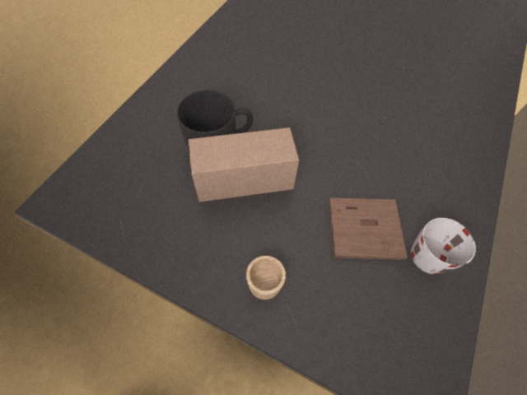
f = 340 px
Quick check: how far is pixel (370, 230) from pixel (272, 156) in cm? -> 18 centimetres.
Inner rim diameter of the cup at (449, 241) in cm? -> 6 centimetres.
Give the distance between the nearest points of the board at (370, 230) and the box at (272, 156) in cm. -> 6 centimetres.
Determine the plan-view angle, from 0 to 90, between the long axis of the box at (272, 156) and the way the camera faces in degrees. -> 77 deg.
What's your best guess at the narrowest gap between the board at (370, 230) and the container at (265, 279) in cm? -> 8 centimetres.
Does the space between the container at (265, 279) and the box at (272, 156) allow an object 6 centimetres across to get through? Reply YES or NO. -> YES.
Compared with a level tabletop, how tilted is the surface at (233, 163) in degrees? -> 1 deg.
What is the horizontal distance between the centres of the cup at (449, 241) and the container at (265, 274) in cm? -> 24 centimetres.
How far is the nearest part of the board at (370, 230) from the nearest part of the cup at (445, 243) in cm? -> 1 centimetre.
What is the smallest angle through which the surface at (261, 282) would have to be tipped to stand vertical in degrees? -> 90 deg.
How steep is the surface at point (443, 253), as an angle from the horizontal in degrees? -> 1 deg.
